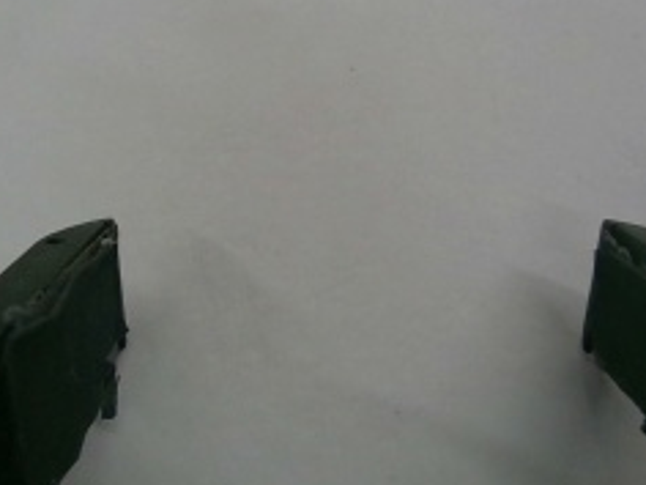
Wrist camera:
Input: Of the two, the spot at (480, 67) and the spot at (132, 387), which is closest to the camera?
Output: The spot at (132, 387).
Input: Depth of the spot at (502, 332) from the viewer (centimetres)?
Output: 10.8cm.
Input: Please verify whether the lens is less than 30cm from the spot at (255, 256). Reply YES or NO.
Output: YES.
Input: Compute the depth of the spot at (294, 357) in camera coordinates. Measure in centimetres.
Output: 10.4cm.
